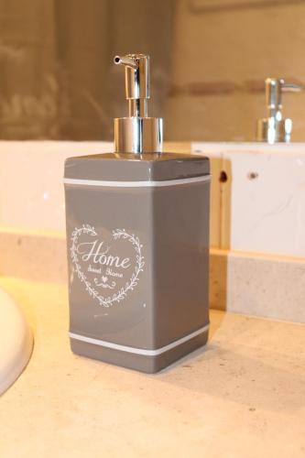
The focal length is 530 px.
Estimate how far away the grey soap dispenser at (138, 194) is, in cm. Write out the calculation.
Edge pixels: (136, 53), (136, 370)
Real span ≈ 26.3 cm
Span in the image = 370 - 53 = 317 px
Distance from the camera = focal length · real span / span in the image = 530 · 26.3 / 317 = 44.0 cm
